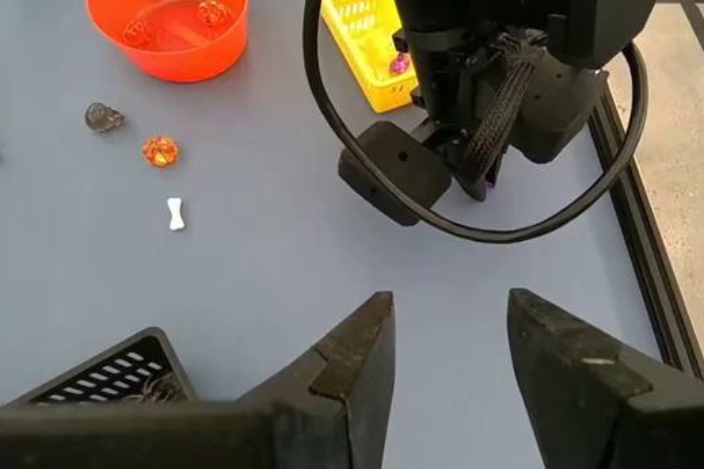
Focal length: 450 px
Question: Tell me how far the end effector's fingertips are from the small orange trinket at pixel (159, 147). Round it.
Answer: approx. 31 centimetres

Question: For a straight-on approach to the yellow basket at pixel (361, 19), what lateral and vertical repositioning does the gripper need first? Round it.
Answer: left 5 centimetres; up 10 centimetres

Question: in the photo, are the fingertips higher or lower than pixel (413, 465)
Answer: higher

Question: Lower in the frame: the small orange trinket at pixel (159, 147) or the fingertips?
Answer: the fingertips

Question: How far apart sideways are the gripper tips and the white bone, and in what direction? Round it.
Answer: left 18 centimetres

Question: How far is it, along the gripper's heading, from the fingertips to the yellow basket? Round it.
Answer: approx. 35 centimetres

